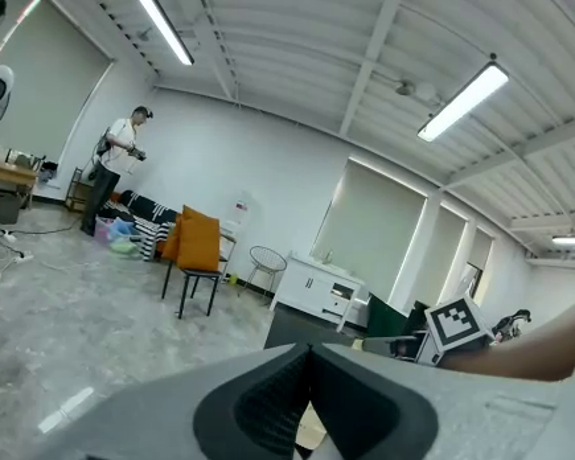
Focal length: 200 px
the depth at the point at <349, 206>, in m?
3.138
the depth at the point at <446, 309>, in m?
0.200
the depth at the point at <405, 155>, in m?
2.870
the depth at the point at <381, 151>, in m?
2.904
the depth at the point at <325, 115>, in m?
2.999
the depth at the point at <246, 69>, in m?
2.567
